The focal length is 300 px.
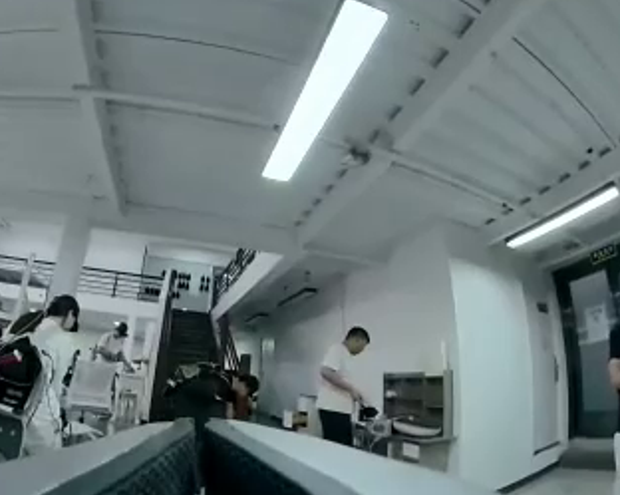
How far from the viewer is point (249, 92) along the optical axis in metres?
1.878

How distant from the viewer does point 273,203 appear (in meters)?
3.142

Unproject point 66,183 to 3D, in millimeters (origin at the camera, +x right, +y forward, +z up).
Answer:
(-2436, 2419, 737)

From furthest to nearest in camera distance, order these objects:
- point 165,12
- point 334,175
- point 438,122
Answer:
point 334,175
point 438,122
point 165,12

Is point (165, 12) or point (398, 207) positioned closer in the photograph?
point (165, 12)

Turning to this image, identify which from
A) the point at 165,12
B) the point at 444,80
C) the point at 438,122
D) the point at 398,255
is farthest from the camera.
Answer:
the point at 398,255

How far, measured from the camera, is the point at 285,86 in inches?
73.75

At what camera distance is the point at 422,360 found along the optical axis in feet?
10.344

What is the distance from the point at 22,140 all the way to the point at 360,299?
14.352ft

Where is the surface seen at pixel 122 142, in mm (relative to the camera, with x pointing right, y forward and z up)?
(-1465, 2085, 912)

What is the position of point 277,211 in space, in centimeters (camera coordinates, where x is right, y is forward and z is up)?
(-34.1, 327.5, 38.7)

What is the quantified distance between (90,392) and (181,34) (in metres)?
3.304

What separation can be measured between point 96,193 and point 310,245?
2.530 metres

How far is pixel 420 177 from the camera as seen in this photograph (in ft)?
9.198

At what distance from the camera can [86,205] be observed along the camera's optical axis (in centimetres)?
263.6

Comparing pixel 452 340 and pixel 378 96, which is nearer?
pixel 378 96

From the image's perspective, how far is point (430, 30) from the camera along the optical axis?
5.156 feet

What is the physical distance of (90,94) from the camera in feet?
4.516

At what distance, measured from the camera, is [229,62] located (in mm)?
1657

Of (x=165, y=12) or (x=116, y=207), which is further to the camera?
(x=116, y=207)

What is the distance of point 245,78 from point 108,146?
1.185 m

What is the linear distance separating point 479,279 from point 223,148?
9.660ft

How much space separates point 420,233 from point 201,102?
273.3cm
